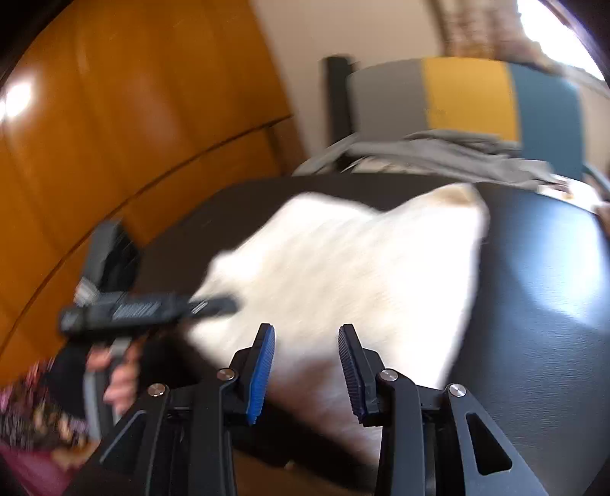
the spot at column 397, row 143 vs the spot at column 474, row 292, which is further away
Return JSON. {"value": "spot at column 397, row 143"}
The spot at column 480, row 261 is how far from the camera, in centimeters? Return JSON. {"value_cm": 22.8}
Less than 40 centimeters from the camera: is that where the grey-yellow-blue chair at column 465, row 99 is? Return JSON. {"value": false}
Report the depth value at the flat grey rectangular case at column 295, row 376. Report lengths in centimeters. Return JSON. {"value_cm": null}
